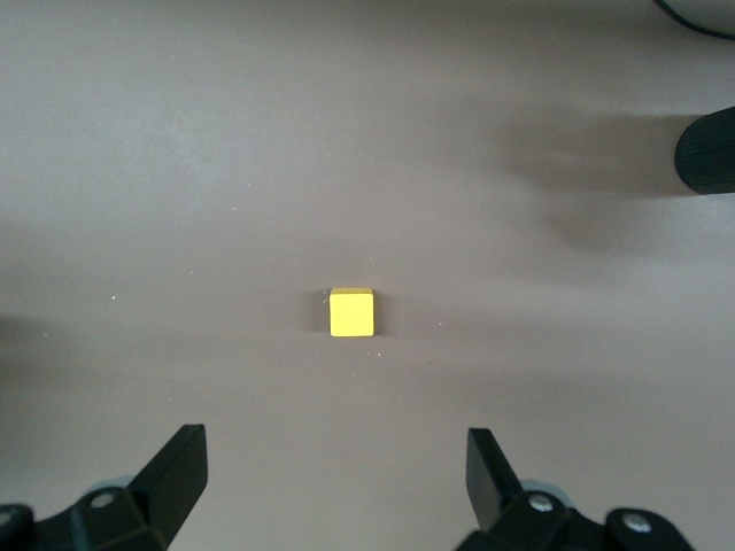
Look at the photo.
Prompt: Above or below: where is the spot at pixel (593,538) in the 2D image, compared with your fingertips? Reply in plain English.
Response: In the 2D image, the spot at pixel (593,538) is below the fingertips.

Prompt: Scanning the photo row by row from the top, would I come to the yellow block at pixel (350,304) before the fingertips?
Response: Yes.

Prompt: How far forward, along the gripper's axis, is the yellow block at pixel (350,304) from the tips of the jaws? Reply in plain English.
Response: 34.8 cm along the approach axis.

